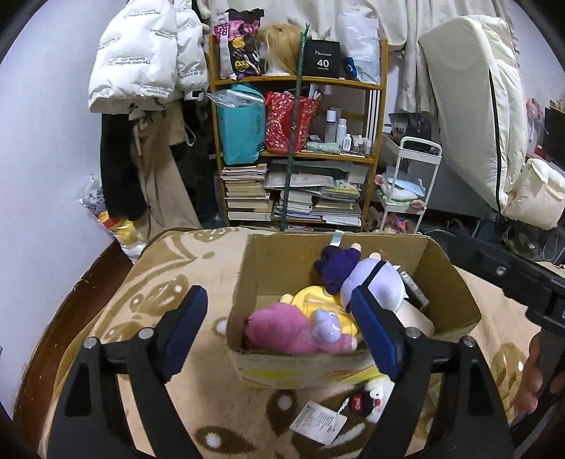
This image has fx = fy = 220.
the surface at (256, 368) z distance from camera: 14.8 cm
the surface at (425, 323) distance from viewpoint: 19.3 cm
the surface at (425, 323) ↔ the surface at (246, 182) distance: 86.3 cm
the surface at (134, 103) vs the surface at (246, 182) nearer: The surface at (134, 103)
